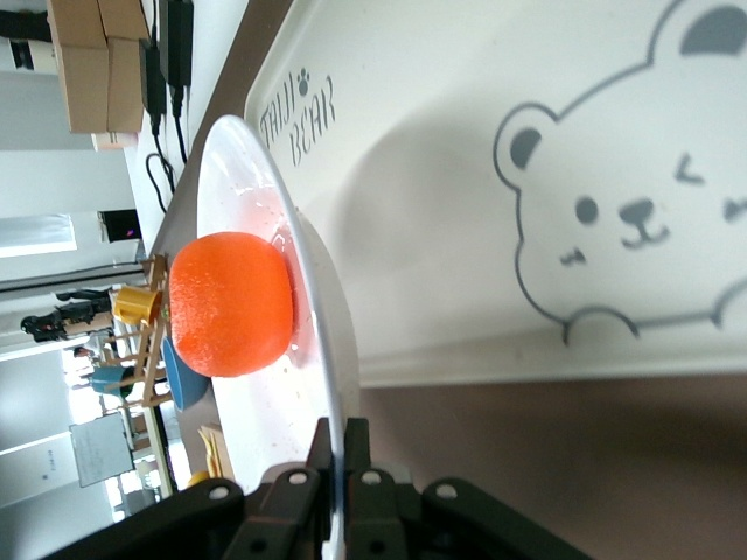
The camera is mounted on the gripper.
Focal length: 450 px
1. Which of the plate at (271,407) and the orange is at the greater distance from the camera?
plate
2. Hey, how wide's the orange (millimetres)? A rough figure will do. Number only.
56
